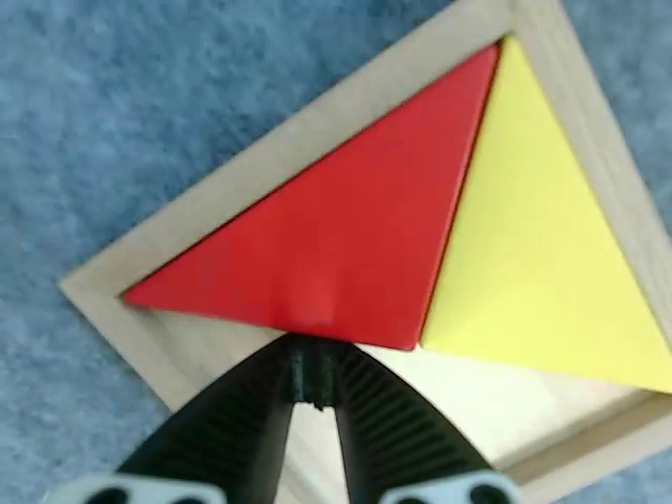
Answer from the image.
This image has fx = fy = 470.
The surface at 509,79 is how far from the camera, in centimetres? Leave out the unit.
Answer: 9.2
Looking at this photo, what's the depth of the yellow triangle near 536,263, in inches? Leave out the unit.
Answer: 4.1
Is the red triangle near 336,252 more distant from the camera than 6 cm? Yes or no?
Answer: Yes.
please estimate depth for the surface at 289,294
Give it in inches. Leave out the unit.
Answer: 4.2
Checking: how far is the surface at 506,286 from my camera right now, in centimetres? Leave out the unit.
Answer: 10.7
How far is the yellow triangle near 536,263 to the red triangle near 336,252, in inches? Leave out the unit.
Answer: 1.7
